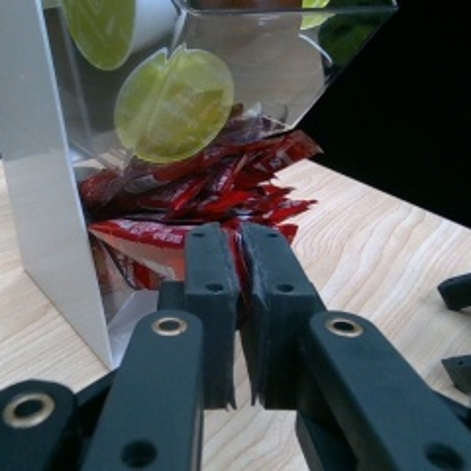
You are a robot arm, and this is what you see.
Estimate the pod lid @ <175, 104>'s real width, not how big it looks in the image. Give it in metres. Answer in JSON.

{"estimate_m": 0.051}

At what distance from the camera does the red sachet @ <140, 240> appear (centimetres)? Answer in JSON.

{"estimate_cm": 16.7}

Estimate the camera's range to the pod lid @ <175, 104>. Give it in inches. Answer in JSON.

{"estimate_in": 6.8}

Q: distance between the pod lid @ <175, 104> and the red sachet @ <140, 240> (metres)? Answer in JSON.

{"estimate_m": 0.056}

